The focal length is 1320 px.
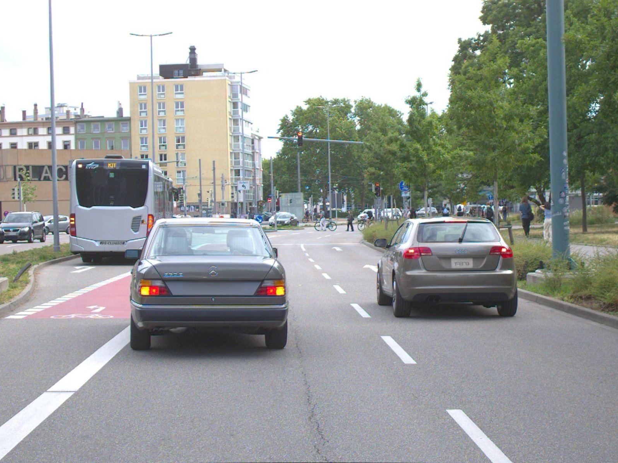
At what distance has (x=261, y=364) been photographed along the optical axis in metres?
13.0

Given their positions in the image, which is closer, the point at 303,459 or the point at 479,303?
the point at 303,459

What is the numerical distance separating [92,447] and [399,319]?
406 inches

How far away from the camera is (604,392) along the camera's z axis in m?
11.0

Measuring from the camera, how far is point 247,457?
8146 millimetres

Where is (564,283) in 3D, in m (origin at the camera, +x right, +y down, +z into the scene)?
(4.40, 0.89, 22.82)

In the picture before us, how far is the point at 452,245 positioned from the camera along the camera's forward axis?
59.3 feet

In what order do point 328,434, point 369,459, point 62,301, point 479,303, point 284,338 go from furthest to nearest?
point 62,301 → point 479,303 → point 284,338 → point 328,434 → point 369,459

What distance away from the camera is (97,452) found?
8349mm

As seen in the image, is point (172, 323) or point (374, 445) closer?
point (374, 445)

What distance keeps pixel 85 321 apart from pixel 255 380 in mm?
6943

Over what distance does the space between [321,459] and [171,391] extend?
331 centimetres

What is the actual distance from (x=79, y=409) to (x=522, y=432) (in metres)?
3.34

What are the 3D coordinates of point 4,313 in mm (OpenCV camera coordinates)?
(-4234, 1130, 18367)

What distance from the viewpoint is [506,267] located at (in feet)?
58.8

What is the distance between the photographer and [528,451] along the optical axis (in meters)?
8.28

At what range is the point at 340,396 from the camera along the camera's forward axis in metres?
10.9

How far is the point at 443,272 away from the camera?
17925 mm

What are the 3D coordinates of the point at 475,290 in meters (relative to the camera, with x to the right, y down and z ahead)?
(2.24, 0.79, 17.81)

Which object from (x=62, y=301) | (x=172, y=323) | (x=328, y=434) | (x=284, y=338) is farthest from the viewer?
(x=62, y=301)

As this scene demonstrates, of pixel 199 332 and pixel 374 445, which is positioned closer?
pixel 374 445

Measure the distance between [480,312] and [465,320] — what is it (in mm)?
1583

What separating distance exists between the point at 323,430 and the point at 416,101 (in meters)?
36.7
